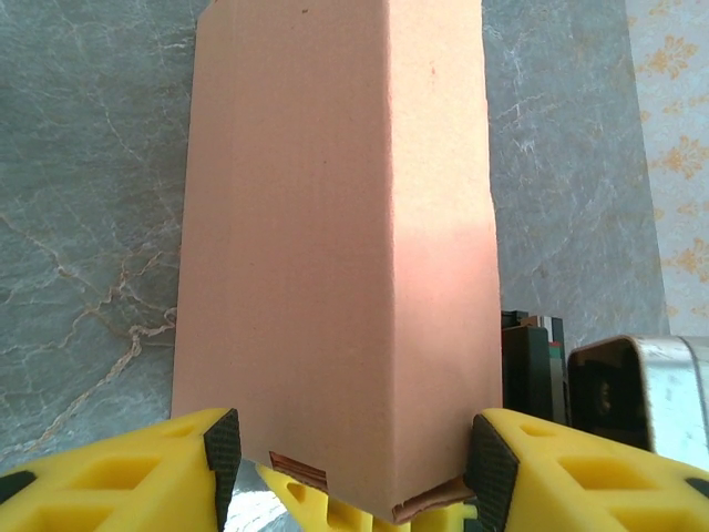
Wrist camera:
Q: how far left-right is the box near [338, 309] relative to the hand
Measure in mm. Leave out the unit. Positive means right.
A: -3
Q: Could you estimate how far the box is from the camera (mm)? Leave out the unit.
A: 87
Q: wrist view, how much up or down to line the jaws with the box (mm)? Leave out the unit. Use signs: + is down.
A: -27
